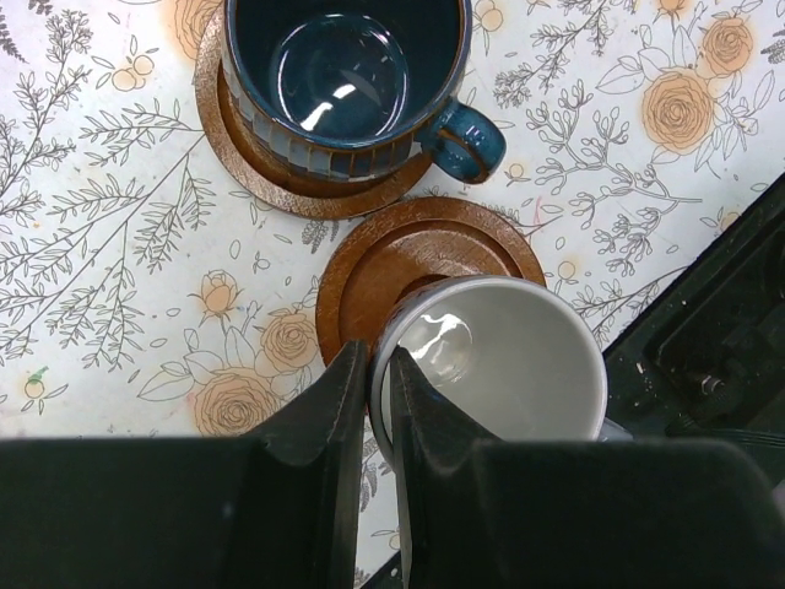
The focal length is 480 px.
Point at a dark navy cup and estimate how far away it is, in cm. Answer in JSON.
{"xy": [345, 85], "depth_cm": 20.1}
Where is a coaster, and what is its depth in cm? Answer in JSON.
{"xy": [421, 242], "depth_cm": 21.7}
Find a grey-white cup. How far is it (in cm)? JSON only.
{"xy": [497, 342], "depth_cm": 17.2}
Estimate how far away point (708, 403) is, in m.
0.252
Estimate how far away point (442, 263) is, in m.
0.220
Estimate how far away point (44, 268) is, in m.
0.207
